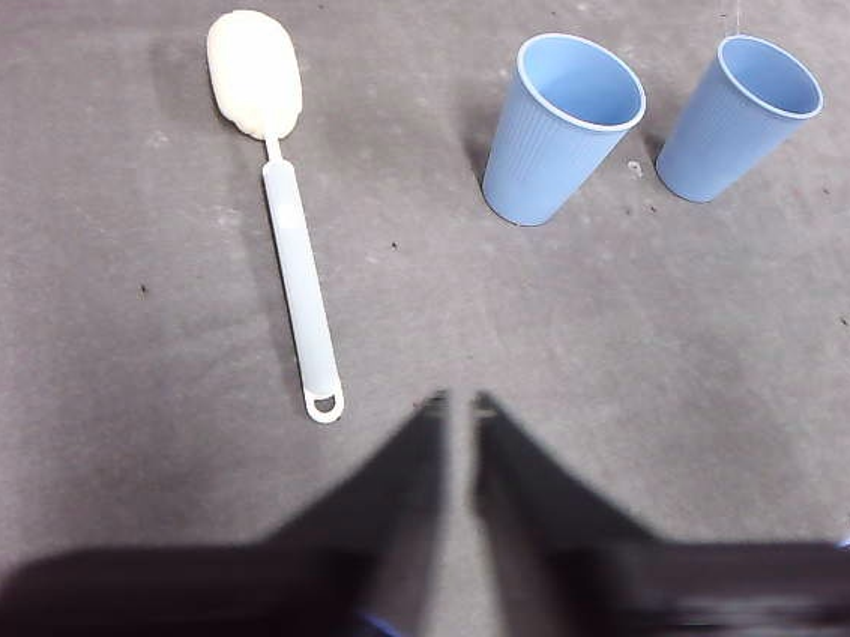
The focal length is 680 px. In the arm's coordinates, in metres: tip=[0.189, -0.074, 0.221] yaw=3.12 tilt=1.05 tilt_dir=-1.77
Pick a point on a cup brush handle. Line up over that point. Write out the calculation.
Cup brush handle: pixel (304, 295)
Going straight down, the gripper lands at: (323, 636)
Error right in the picture ≈ -0.031 m
Error up in the picture ≈ 0.158 m
Picture right, in the arm's axes = (cos(yaw), sin(yaw)) = (cos(3.12), sin(3.12)) = (-1.000, 0.022)
Picture up, in the arm's axes = (-sin(yaw), cos(yaw)) = (-0.022, -1.000)
Move = error right × picture right + error up × picture up = -0.031 × (-1.000, 0.022) + 0.158 × (-0.022, -1.000) = (0.028, -0.159) m
Goal = tip + move = (0.189, -0.074) + (0.028, -0.159) = (0.217, -0.233) m
Length of the move = √(0.028² + (-0.159)²) = 0.161 m
Lined up to begin with (within 0.02 m)? 0.161 ≥ 0.02, so no
